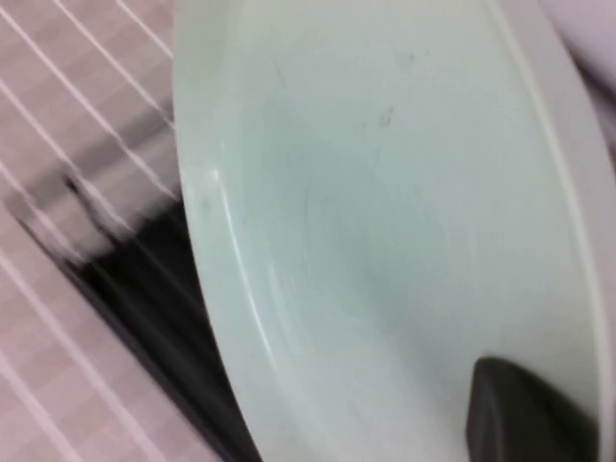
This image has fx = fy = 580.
Tell me how far into the scene point x=406, y=265 sits, measured from the camera.
Options: 7 in | 3 in
7 in
How much distance lies between point x=121, y=31 and point x=45, y=261, point to point?
Options: 13 in | 8 in | 34 in | 21 in
8 in
does point x=426, y=264 sit closer to the lens than point x=543, y=385 does
Options: No | Yes
No
At what distance from the camera does point x=121, y=31 appear?
Options: 19 in | 38 in
19 in
Estimate the camera's range to point x=81, y=182.
Options: 10 in | 17 in
17 in
I want to know how far point x=124, y=280 is from the camera.
Options: 10 in | 4 in | 6 in | 16 in
16 in
